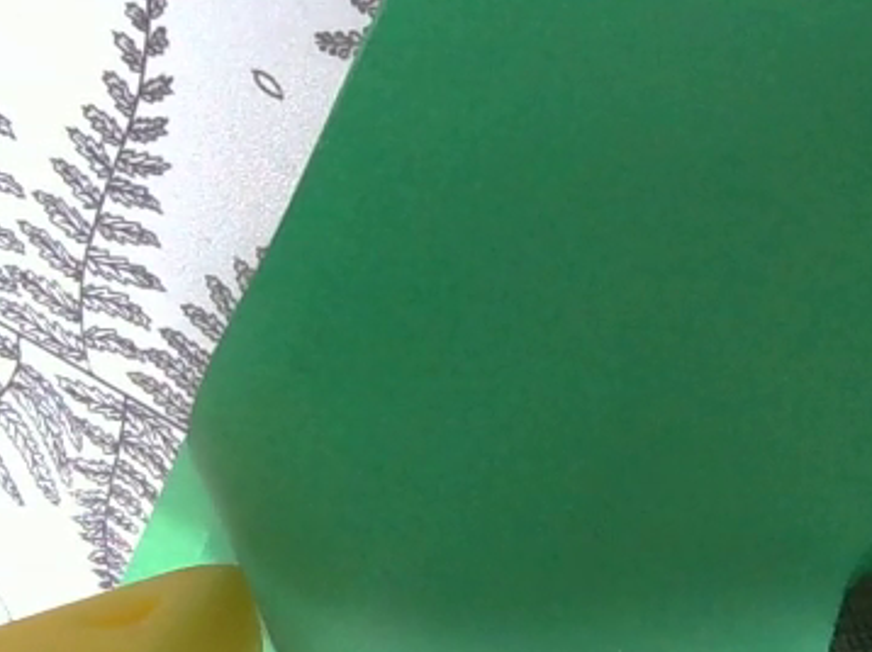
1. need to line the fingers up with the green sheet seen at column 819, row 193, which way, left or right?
right
